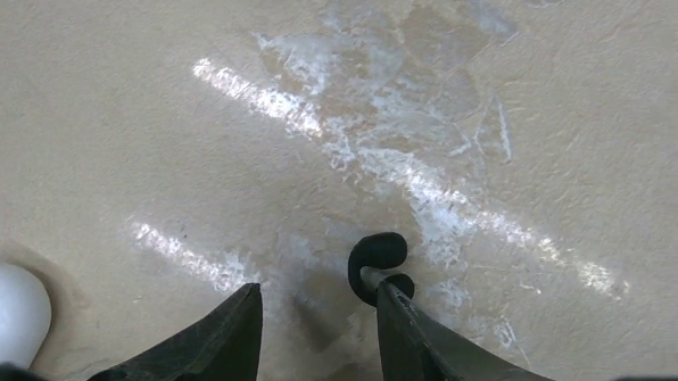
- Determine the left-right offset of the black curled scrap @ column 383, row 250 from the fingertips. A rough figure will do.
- 1in right
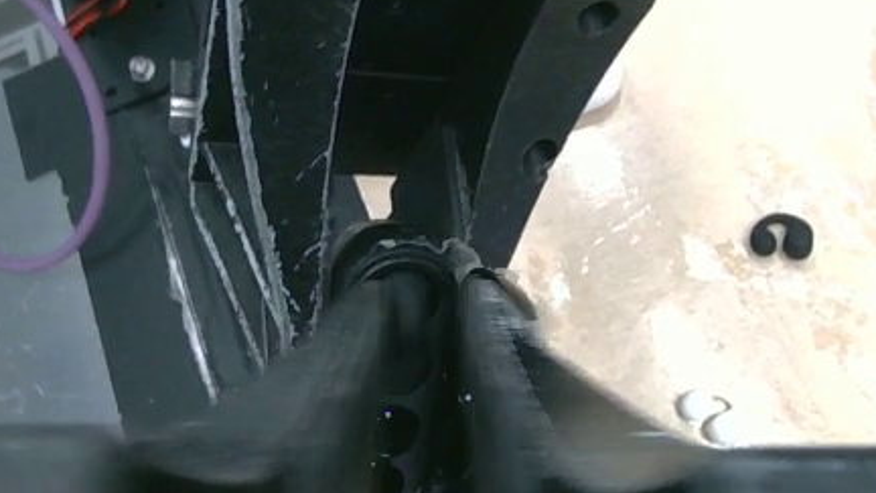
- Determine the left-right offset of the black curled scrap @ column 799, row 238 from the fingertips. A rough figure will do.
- 7in right
